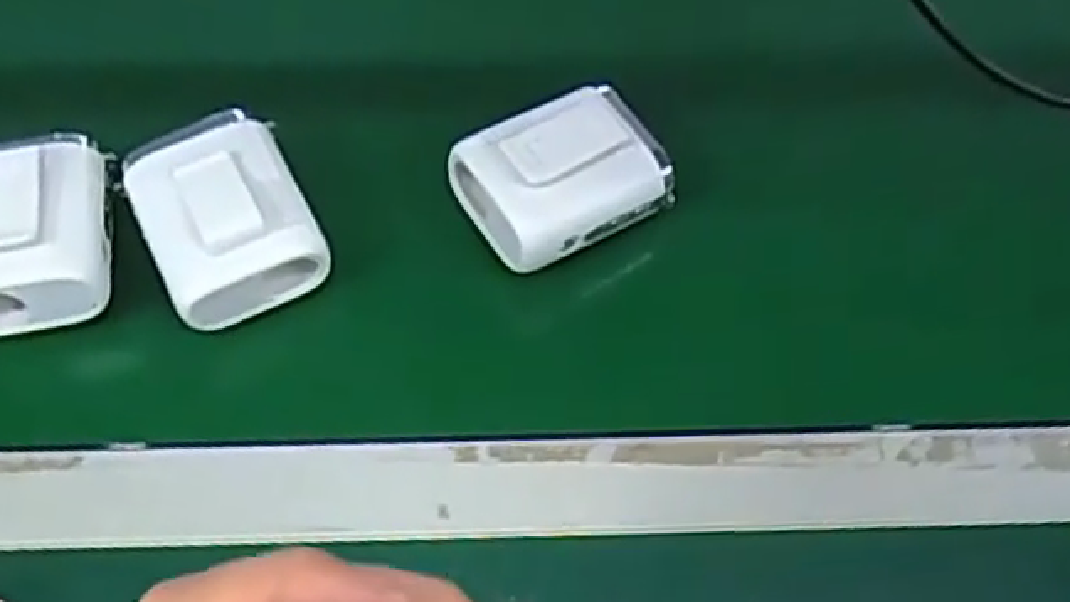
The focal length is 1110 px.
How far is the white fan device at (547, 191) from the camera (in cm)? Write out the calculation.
Edge pixels: (470, 219), (650, 133)
Real span ≈ 8.9 cm
Apparent span = √((650 − 470)² + (219 − 133)²) = 199 px
Depth = focal length × real span / apparent span = 1110 × 8.9 / 199 = 49.6 cm
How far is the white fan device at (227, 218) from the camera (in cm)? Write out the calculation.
Edge pixels: (185, 126), (266, 311)
Real span ≈ 8.8 cm
Apparent span = √((266 − 185)² + (311 − 126)²) = 202 px
Depth = focal length × real span / apparent span = 1110 × 8.8 / 202 = 48.4 cm
